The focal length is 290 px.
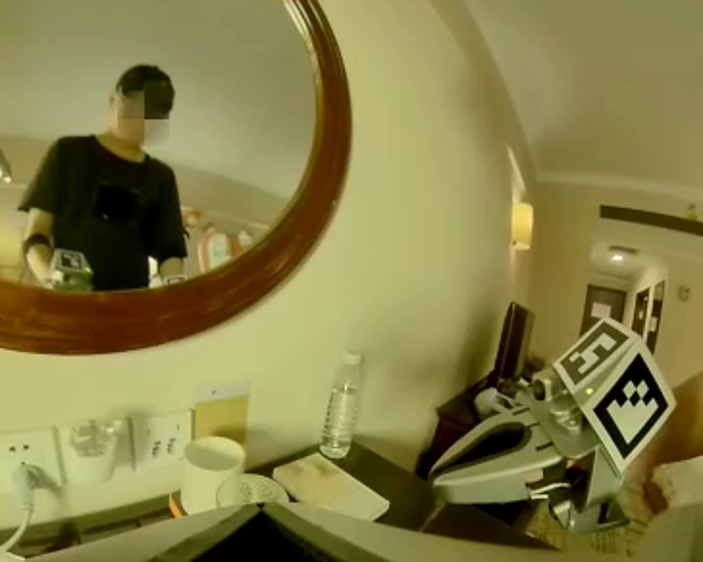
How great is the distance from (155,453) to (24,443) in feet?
0.58

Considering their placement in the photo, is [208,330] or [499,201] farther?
[499,201]

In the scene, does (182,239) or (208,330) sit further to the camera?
(208,330)

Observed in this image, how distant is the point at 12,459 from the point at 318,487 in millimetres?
451

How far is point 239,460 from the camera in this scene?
0.985 feet

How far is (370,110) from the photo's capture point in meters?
0.68

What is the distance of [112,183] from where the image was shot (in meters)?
0.26

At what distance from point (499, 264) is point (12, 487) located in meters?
2.23

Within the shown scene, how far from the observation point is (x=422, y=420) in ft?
3.61

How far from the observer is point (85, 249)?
23.5cm

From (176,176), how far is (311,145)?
267 millimetres

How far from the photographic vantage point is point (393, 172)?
763 millimetres

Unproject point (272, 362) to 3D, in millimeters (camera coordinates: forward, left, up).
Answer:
(468, 130, -137)

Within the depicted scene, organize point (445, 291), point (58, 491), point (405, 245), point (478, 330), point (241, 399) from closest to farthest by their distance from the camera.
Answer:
1. point (58, 491)
2. point (241, 399)
3. point (405, 245)
4. point (445, 291)
5. point (478, 330)

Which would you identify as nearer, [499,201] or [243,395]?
[243,395]

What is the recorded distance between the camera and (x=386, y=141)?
0.73 meters

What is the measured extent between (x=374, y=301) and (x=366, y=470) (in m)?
0.38

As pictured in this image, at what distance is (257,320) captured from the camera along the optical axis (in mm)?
441

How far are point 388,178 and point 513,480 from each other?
0.68 metres

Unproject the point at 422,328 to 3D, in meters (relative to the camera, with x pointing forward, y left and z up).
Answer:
(0.965, -0.232, -0.145)

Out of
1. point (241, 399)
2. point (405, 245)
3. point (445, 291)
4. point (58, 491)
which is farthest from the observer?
point (445, 291)

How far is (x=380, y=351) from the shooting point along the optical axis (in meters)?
0.76

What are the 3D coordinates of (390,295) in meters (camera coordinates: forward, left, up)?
(0.770, -0.098, -0.035)
